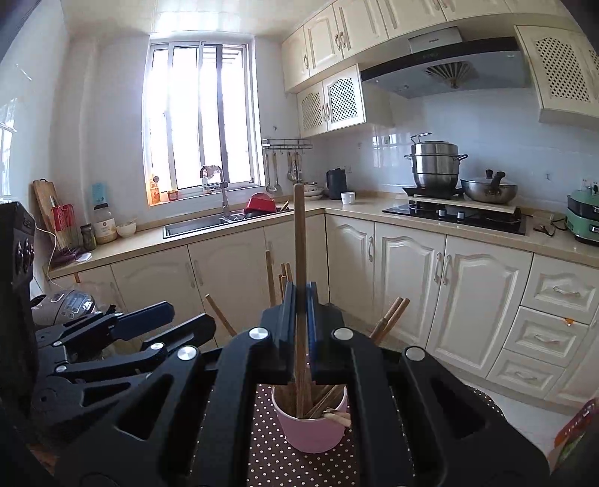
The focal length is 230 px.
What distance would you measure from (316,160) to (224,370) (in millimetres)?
2113

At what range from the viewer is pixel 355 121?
137.1 centimetres

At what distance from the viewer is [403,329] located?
42.88 inches

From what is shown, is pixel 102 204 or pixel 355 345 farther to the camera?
pixel 102 204

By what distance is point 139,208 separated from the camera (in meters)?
1.284

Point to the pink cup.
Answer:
[312,430]

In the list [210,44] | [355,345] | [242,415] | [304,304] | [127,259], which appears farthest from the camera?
[210,44]

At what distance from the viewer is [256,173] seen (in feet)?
5.999

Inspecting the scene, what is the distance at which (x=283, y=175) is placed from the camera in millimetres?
1908

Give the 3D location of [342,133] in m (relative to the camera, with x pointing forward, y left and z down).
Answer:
(1.742, -0.343, -0.807)

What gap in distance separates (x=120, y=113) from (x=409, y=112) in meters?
1.979

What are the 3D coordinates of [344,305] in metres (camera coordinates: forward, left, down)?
(1.512, -0.307, 0.490)

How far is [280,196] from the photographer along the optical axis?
191.3 centimetres

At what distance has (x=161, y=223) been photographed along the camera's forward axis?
138.8 centimetres

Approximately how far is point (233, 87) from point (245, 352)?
2.062 metres

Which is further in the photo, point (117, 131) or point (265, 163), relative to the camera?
point (265, 163)

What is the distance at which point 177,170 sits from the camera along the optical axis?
147.4cm

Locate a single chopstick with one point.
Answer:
(299, 232)

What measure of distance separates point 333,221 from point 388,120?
84.8 cm
